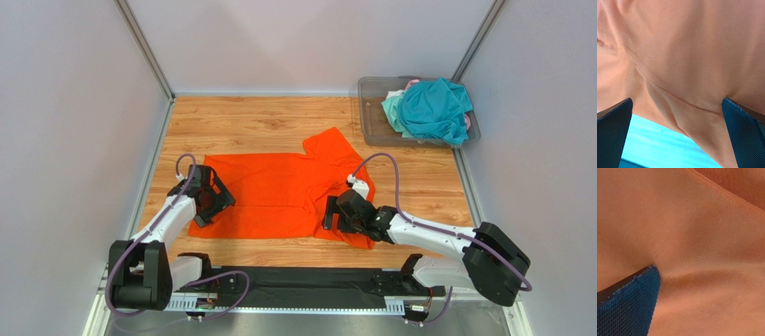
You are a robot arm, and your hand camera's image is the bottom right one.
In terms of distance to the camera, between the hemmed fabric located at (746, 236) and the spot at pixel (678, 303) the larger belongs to the spot at pixel (678, 303).
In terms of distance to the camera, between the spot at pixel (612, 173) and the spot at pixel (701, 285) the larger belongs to the spot at pixel (701, 285).
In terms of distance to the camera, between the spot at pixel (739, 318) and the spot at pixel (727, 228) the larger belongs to the spot at pixel (739, 318).
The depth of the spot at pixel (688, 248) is 15.0 centimetres.
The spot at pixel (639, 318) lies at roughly 13.2 centimetres from the camera.
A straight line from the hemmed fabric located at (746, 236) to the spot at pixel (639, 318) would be 5.9 centimetres long.
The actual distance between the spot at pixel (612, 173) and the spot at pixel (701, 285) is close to 6.9 centimetres.
